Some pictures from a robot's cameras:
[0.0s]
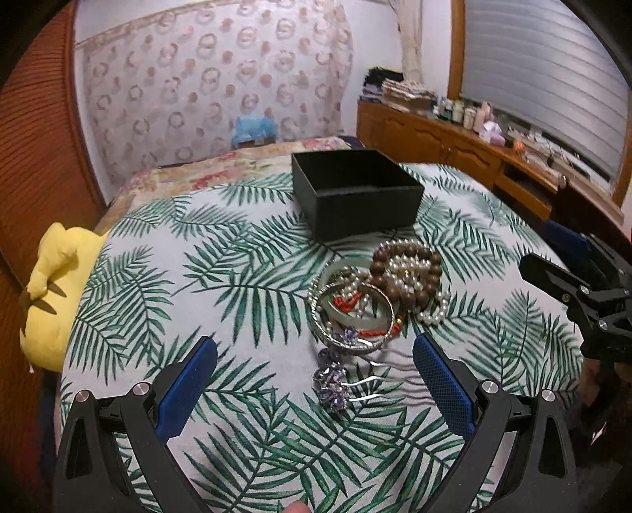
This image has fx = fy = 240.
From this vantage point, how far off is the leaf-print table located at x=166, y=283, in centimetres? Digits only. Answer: 21.3
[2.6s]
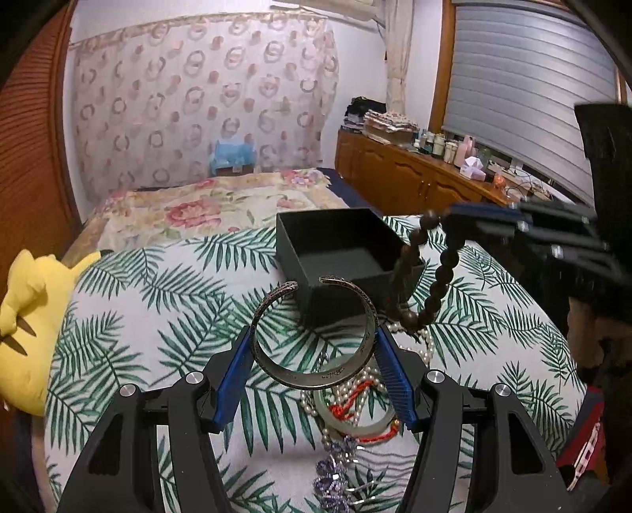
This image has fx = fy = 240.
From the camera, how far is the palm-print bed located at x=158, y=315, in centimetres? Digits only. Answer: 21.2
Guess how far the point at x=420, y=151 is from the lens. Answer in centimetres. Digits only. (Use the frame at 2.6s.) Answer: 151.1
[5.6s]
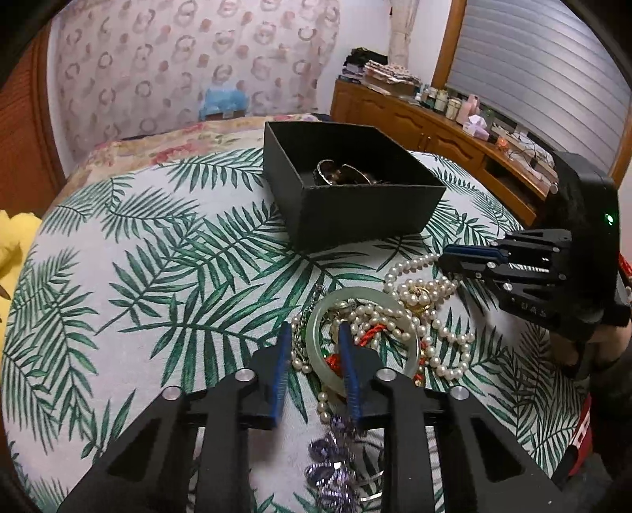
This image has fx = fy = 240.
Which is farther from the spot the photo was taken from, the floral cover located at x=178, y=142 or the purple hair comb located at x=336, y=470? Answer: floral cover
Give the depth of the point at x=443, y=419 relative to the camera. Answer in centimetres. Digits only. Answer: 6.1
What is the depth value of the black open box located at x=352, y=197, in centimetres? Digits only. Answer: 15.0
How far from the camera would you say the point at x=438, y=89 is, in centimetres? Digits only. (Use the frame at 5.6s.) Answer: 129.3
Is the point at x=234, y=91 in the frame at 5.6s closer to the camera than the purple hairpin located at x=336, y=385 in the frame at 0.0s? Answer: no
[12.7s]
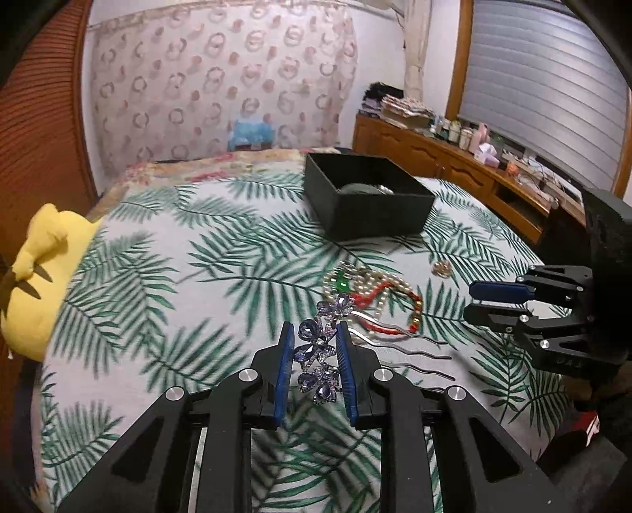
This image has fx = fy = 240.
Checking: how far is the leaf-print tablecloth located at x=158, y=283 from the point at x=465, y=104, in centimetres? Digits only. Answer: 219.2
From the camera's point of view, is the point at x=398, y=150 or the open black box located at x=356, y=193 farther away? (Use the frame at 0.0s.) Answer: point at x=398, y=150
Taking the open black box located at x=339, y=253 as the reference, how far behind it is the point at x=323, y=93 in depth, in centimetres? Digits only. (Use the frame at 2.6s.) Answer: 139.4
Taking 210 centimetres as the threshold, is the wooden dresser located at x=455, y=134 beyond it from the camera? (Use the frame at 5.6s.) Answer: no
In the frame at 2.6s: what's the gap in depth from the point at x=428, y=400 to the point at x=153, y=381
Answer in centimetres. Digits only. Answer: 9.3
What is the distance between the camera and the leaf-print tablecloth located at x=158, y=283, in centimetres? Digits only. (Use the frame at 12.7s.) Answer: 18.6
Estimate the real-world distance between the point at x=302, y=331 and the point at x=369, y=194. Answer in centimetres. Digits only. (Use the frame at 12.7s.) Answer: 15.7
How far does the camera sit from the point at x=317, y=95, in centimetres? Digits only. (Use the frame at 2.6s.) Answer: 171.5
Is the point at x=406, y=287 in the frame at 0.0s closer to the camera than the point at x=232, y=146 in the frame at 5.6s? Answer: yes
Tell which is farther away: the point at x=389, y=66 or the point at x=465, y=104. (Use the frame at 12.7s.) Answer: point at x=389, y=66
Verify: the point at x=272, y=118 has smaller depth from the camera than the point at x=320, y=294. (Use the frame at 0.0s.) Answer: no
